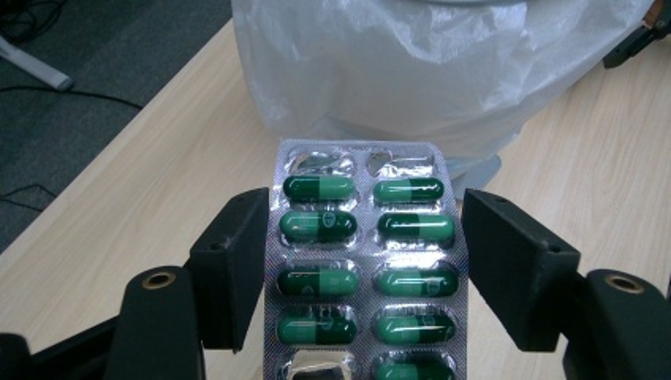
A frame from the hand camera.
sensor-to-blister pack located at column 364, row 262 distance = 8.1 centimetres
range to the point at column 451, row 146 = 23.7 centimetres
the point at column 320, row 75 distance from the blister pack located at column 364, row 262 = 13.6 centimetres
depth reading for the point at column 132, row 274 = 34.8 centimetres
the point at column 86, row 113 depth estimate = 137.3 centimetres
